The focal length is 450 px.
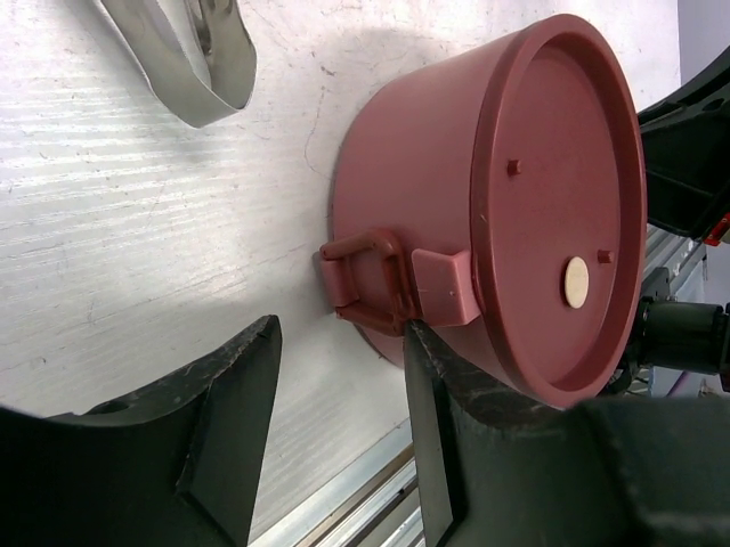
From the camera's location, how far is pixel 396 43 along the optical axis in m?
0.198

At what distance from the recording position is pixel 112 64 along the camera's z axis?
0.122 metres

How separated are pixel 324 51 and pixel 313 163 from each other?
4.4cm

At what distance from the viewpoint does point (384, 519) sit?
0.206 meters

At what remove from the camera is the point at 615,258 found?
0.218 m

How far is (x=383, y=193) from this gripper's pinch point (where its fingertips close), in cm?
4.8

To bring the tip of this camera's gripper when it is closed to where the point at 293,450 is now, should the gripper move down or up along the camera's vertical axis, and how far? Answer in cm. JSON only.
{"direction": "down", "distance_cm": 4.9}

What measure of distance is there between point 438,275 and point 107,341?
0.313ft

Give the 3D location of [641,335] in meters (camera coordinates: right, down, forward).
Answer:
(0.260, 0.053, 0.405)

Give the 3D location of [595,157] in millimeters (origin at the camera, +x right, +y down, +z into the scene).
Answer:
(106, -53, 197)

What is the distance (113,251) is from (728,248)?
0.743 m

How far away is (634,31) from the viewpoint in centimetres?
40.6

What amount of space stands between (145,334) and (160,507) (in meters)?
0.076

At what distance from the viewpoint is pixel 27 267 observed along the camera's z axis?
0.366ft

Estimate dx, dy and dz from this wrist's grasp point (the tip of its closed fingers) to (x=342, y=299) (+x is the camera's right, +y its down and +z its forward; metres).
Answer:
(0.000, -0.009, 0.017)

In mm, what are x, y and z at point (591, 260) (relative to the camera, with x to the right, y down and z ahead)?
(105, -8, 199)

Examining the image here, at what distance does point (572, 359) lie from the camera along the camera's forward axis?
19.0cm

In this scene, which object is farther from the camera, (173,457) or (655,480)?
(173,457)

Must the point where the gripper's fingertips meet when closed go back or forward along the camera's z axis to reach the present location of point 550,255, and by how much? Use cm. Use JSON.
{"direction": "forward", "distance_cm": 2.1}

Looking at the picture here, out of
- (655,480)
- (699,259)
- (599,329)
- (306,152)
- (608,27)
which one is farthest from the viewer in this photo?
(699,259)

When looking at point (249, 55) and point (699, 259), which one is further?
point (699, 259)

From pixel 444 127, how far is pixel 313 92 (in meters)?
0.058

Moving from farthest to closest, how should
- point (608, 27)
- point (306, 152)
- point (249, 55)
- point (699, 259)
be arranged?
point (699, 259) > point (608, 27) > point (306, 152) > point (249, 55)

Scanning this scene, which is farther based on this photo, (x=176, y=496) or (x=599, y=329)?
(x=599, y=329)

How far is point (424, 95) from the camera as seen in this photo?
0.502ft

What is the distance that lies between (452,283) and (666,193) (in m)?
0.183

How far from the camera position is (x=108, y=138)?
0.123 meters
